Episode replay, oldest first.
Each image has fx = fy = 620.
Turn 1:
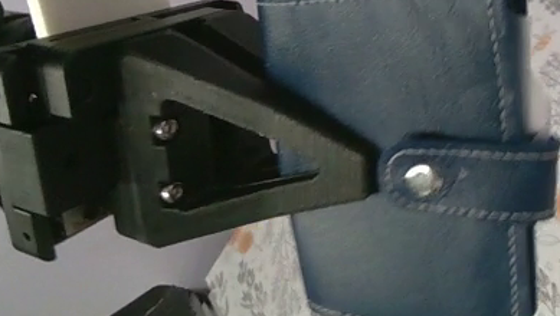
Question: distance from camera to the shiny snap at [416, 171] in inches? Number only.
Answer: 6.4

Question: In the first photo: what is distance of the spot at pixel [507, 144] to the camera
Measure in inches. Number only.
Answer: 5.8

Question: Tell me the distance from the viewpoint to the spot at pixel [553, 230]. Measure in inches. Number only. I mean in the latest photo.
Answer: 18.0

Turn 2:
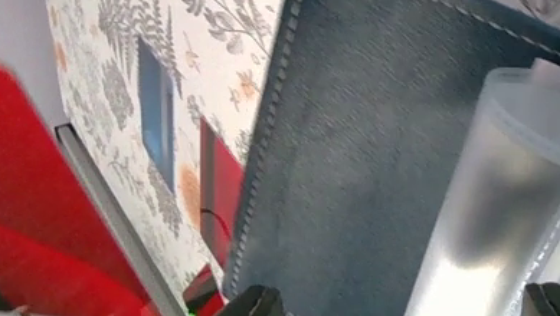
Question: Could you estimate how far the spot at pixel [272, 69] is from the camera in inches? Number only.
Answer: 5.0

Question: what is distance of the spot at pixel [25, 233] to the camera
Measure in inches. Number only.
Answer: 5.0

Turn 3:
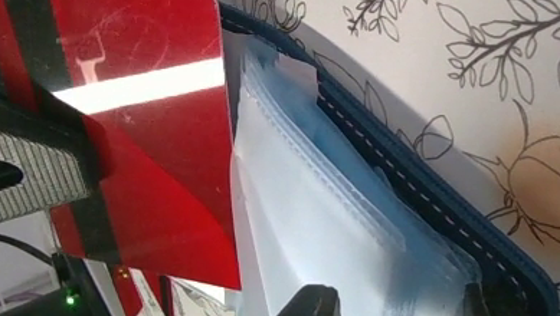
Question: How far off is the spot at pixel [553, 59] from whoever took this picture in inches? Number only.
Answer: 2.8

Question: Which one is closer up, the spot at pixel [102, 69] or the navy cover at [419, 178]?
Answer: navy cover at [419, 178]

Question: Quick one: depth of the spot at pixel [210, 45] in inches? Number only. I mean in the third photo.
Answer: 4.8

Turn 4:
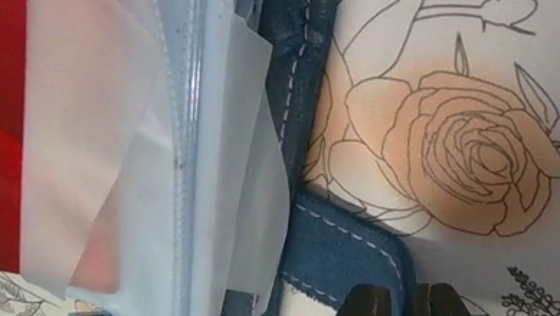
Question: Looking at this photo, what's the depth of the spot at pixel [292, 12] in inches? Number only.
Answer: 3.6

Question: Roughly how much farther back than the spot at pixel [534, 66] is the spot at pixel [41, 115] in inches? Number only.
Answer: 1.6

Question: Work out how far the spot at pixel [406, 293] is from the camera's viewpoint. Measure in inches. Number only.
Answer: 4.0

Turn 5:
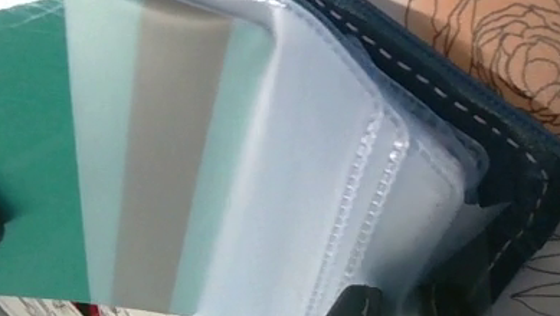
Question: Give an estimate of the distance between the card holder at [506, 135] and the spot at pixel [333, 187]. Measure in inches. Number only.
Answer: 1.0

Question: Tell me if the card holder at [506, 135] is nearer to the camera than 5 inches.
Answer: Yes.

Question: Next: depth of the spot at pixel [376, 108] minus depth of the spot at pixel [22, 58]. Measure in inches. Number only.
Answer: -1.0

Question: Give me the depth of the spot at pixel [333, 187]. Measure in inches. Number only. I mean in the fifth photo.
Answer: 3.4

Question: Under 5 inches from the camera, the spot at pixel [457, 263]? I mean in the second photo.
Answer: Yes.

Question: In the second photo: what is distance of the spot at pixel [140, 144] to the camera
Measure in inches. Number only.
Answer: 17.5

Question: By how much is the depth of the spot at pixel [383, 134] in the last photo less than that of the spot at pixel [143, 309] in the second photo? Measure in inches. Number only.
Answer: 2.9

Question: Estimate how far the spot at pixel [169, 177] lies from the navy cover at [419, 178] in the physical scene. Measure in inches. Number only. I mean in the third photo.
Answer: 2.7

